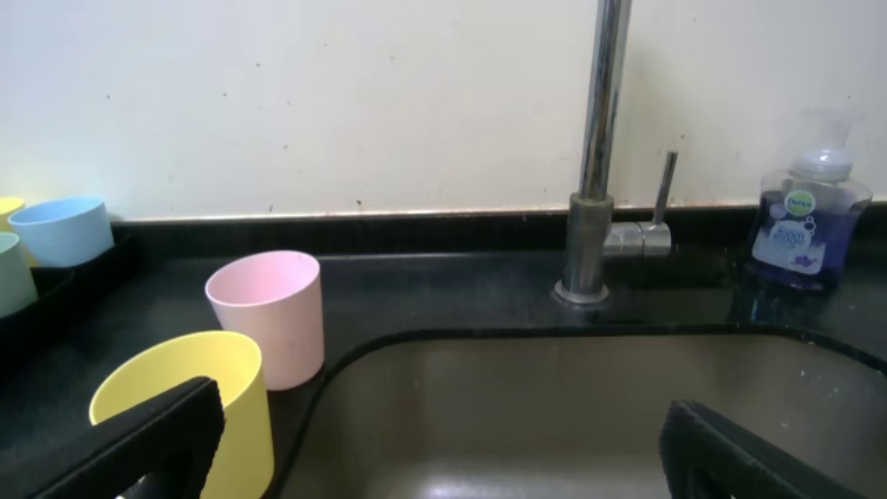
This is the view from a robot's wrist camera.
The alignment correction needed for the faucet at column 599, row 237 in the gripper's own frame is 129 millimeters to the right and 94 millimeters down.
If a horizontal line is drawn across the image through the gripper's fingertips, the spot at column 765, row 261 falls above it.
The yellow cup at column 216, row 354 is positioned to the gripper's left.
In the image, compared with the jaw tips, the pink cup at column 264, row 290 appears higher.
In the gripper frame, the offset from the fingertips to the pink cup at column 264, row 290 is 139 millimeters to the left, 110 millimeters down and 217 millimeters forward.
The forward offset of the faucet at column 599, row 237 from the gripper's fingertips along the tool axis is 279 millimeters.
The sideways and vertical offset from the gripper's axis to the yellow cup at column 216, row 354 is 131 millimeters to the left and 97 millimeters down.
